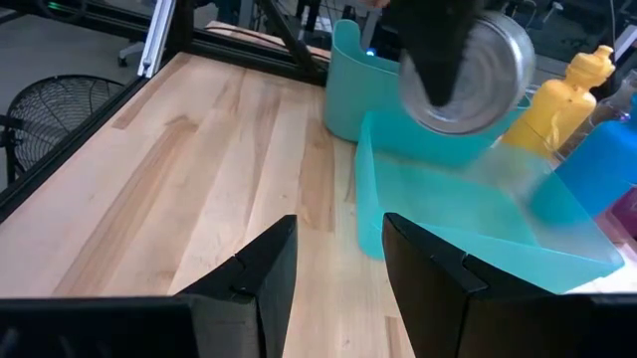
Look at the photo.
1. Which is more close to camera, the can at <473, 74> or the tray at <468, 219>? Return JSON.
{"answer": "can"}
2. Which is more close to camera, the spot at pixel <266, 48> or the spot at pixel <144, 201>? Return JSON.
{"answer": "spot at pixel <144, 201>"}
3. Which is more close to camera, the spot at pixel <429, 120> or the spot at pixel <335, 70>? Return JSON.
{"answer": "spot at pixel <429, 120>"}
4. Which is more close to camera, the spot at pixel <186, 283> or the spot at pixel <111, 149>? Return JSON.
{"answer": "spot at pixel <186, 283>"}
5. So is the spot at pixel <323, 290> further from the camera than 35 centimeters, would you say? Return JSON.
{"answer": false}
6. Quick check: how far is the tray at <468, 219> from the can at <473, 74>? (Unit: cm) Return JSON.
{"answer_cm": 24.4}
